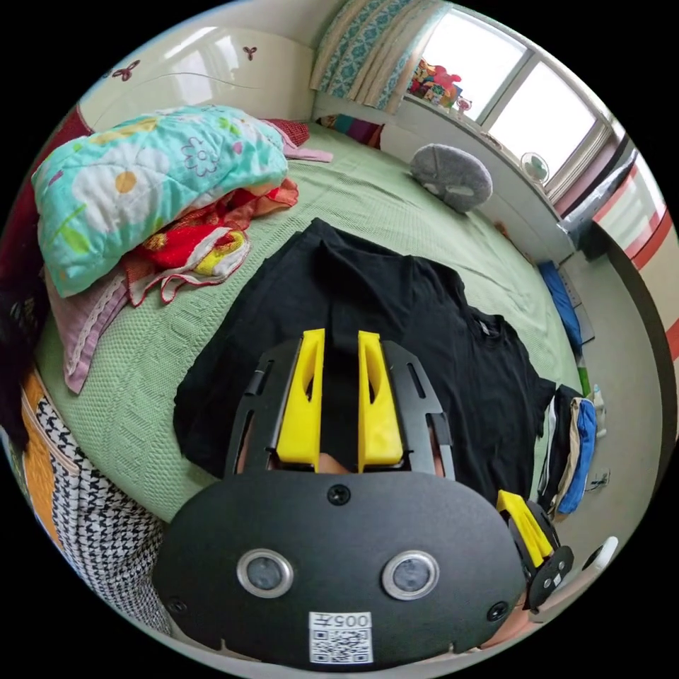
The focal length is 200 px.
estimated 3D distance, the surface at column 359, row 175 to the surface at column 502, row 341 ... 830mm
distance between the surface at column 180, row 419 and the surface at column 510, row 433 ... 672mm
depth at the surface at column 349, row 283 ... 287mm
